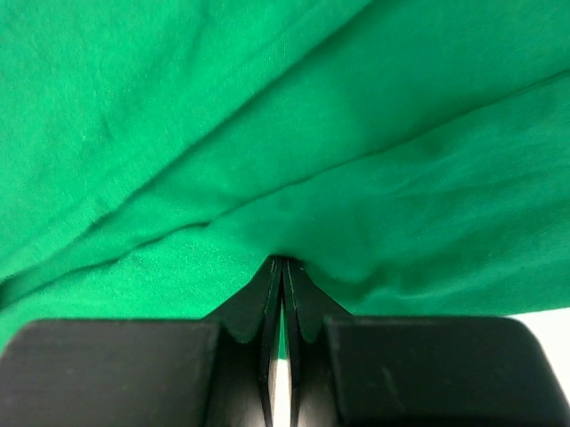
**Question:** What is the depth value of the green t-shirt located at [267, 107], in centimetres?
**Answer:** 12.4 cm

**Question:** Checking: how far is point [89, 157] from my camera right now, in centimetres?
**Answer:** 14.3 cm

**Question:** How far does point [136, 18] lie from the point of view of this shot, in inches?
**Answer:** 4.3 in

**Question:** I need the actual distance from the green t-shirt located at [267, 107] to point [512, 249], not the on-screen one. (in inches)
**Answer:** 4.1 in

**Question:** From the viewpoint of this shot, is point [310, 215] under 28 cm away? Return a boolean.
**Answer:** true

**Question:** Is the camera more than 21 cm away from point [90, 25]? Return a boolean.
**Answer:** false

